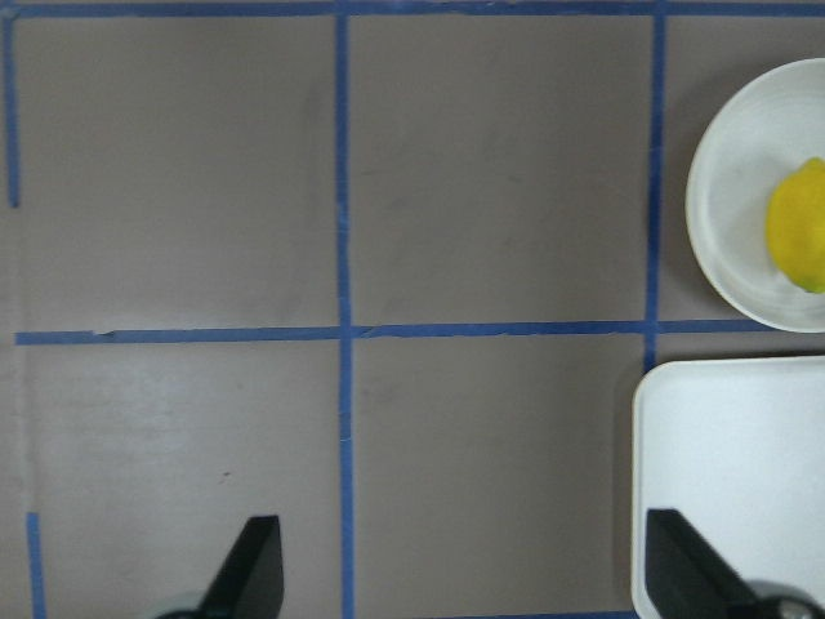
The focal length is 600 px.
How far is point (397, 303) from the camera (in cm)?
45.6
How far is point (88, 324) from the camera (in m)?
0.45
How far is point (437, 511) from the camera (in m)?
0.47
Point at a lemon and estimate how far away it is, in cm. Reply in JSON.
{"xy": [794, 226], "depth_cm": 41.1}
